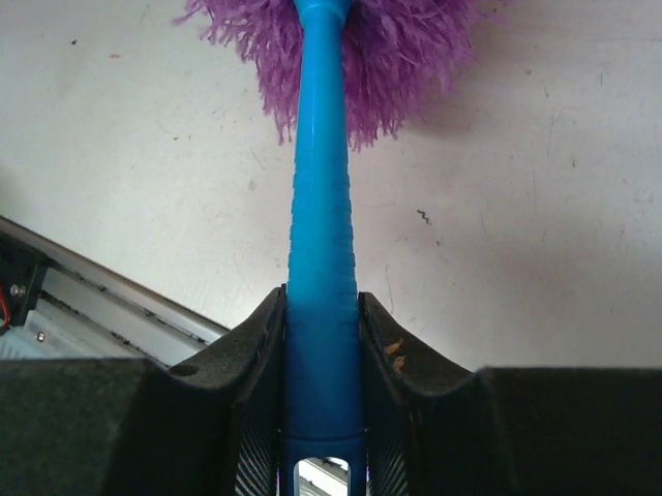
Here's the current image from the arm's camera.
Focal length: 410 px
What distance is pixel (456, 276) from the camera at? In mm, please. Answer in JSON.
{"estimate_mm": 231}
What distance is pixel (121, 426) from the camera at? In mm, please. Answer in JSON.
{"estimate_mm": 33}
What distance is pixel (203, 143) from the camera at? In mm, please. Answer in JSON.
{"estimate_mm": 312}
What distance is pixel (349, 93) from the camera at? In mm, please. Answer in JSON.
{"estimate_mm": 184}
